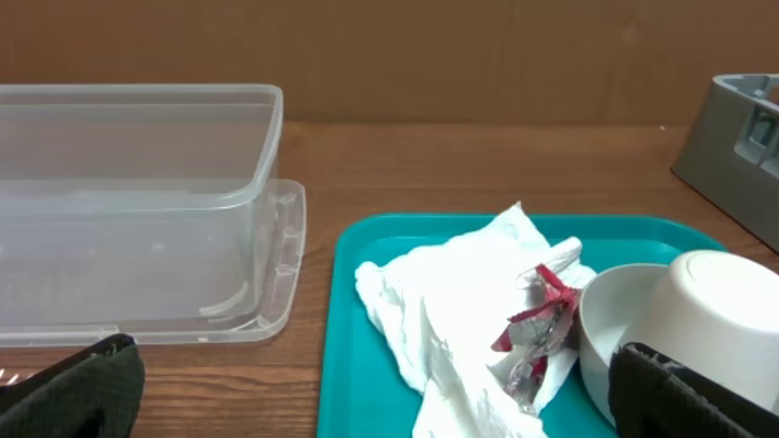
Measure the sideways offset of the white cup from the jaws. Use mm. 153 mm to the right
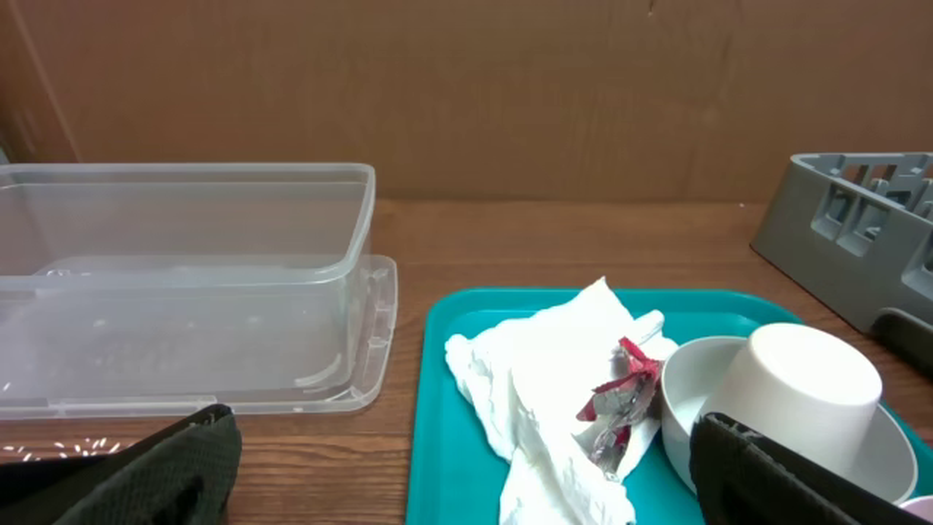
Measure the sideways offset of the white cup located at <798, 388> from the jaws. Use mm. 151 mm to the right
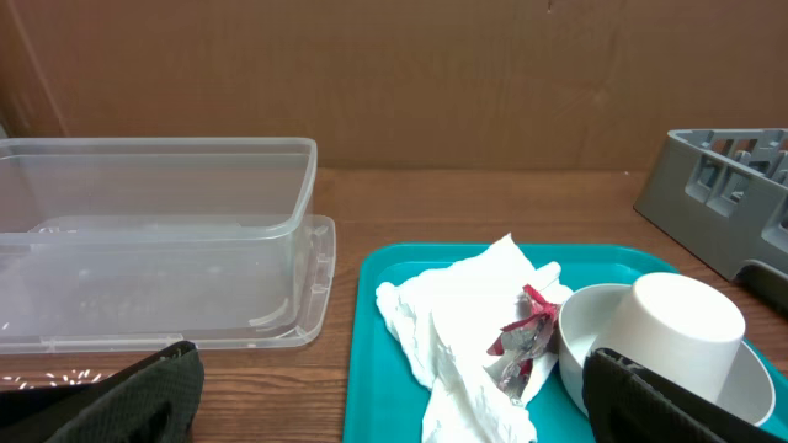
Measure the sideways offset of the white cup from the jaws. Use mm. 151 mm to the right
